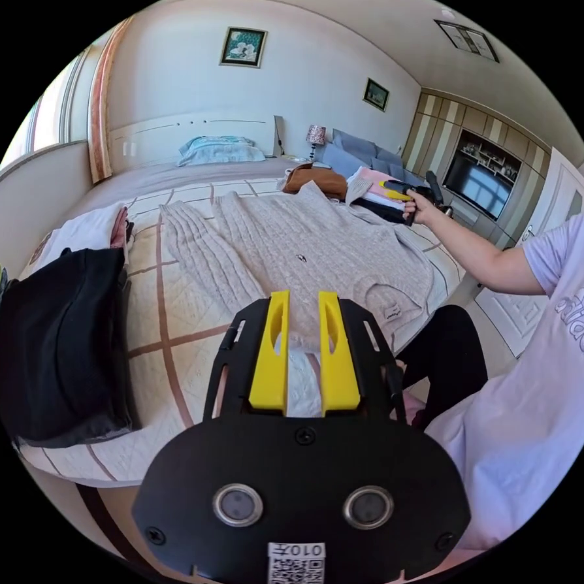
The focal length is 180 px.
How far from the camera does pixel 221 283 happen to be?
319 millimetres

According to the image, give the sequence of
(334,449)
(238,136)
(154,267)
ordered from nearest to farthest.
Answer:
(334,449) < (154,267) < (238,136)

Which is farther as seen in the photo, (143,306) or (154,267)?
(154,267)

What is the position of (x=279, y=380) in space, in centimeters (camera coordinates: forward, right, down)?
(6.9, -0.5, 3.6)

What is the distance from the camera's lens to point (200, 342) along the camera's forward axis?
0.245 meters

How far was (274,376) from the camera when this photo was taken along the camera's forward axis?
0.070 meters

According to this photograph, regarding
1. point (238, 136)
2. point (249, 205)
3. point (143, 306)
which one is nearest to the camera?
point (143, 306)

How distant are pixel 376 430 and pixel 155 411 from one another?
271 millimetres

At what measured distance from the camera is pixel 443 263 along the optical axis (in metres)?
0.476

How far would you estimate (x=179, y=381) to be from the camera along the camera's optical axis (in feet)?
0.671

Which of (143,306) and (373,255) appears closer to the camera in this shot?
(143,306)

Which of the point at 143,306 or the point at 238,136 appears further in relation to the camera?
the point at 238,136

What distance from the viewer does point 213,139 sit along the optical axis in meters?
1.303

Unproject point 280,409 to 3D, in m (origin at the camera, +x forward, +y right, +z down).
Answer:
(0.059, -0.004, 0.043)

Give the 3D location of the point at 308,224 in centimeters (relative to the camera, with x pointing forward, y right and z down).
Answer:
(48.3, 4.3, -18.6)

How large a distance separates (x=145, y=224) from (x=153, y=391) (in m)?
0.537

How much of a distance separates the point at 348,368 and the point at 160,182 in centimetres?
129.8

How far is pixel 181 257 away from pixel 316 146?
2790 mm

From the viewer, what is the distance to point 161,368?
8.27 inches

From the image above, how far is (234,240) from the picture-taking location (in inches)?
16.38

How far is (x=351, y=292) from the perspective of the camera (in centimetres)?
32.3

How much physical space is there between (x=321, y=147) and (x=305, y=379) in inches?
116.58

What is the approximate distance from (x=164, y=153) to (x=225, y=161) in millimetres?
877
